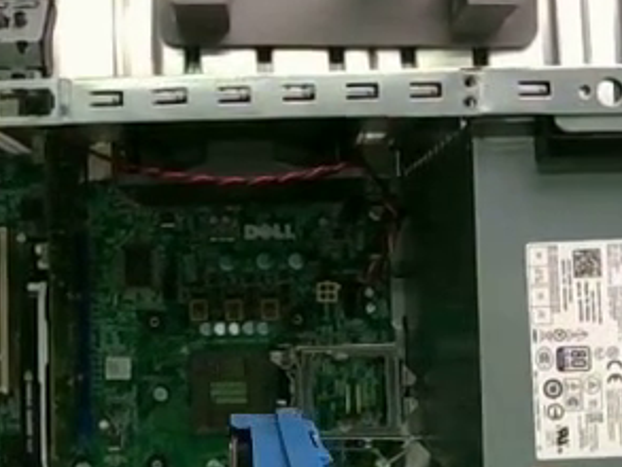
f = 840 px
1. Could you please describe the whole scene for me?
The photo looks down into an open computer case, with a green circuit board on the left and centre and a grey metal box carrying a white printed label on the right. A slotted metal rail runs across the upper part of the view, with a twisted red and black cable below it. A blue piece pokes in at the bottom edge, near a square metal frame on the board.
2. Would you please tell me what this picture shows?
It shows the inside of an open desktop computer, with its green circuit board and a labelled grey metal box in view.
3. If you measured from the camera, would the motherboard @ 204,310 or the white sticker @ 584,351 be closer?
the white sticker
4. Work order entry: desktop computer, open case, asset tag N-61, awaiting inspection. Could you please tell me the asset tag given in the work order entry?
The asset tag is N-61.
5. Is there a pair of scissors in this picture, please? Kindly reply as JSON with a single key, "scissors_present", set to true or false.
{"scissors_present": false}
